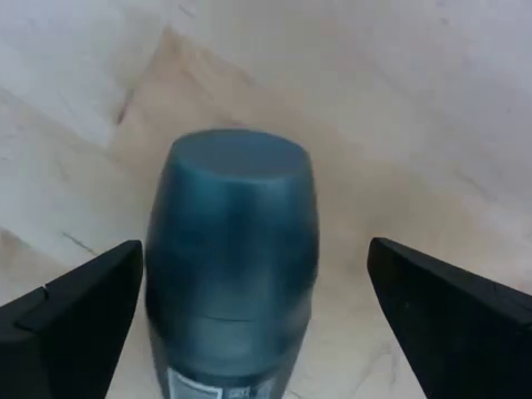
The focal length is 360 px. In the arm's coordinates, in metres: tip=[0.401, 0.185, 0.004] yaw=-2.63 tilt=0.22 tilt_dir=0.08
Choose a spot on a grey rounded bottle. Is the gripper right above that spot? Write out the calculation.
Grey rounded bottle: at (232, 255)
Spot straight below the gripper: (264, 260)
Offset right in the picture ≈ -0.005 m
Offset up in the picture ≈ 0.014 m
Picture right, in the arm's axes = (cos(yaw), sin(yaw)) = (cos(-2.63), sin(-2.63)) = (-0.872, -0.490)
Picture up, in the arm's axes = (-sin(yaw), cos(yaw)) = (0.490, -0.872)
Move = offset right * picture right + offset up * picture up = -0.005 * (-0.872, -0.490) + 0.014 * (0.490, -0.872) = (0.011, -0.010) m
Goal = tip + move = (0.401, 0.185) + (0.011, -0.010) = (0.412, 0.175) m
Length of the move = sqrt(0.011^2 + (-0.010)^2) = 0.015 m
Lined up (within 0.02 m)? 0.015 < 0.02, so yes
